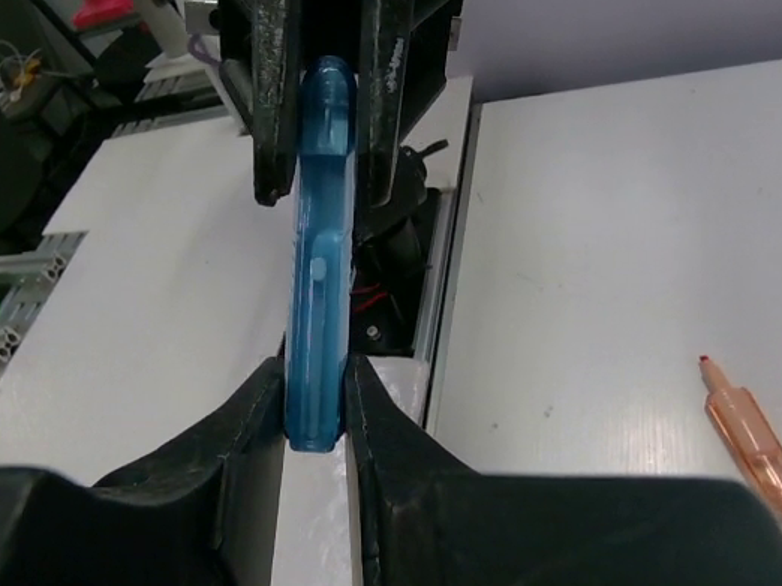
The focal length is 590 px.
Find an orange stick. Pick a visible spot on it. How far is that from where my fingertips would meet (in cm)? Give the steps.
Where the fingertips would meet: at (315, 366), depth ≈ 14.9 cm
Orange stick: at (752, 453), depth ≈ 36.1 cm
Ahead = object depth - fingertip depth = 36.1 - 14.9 = 21.2 cm
Right of the fingertips ≈ 26.3 cm
Down from the fingertips ≈ 8.2 cm
Distance = √(ahead² + right² + down²) = √(21.2² + 26.3² + 8.2²) = 34.8 cm
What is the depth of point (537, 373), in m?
0.457
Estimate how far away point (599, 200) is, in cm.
54.0
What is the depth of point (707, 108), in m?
0.563
